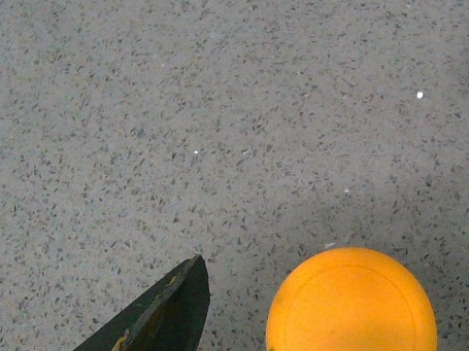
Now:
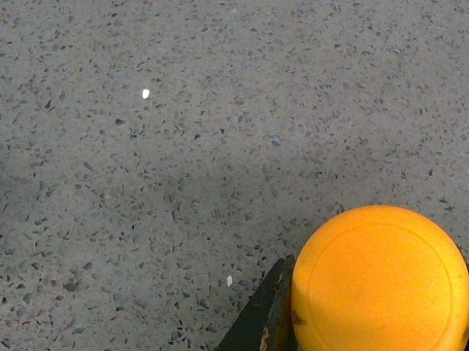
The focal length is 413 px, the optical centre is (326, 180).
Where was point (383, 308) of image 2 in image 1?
moved
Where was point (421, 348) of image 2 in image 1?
moved
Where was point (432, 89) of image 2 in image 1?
out of view
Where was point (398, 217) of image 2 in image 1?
moved
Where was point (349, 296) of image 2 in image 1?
moved
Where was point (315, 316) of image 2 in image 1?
moved
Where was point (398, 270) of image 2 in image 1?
moved
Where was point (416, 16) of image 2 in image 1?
out of view
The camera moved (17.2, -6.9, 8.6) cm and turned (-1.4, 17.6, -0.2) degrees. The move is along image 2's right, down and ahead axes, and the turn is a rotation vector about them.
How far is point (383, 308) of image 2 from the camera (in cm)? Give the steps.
Match in image 1: it moved, so can't triangulate
Depth by eye ≈ 8.0 cm
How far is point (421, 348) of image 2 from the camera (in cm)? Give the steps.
Match in image 1: it moved, so can't triangulate
Depth by eye ≈ 7.7 cm
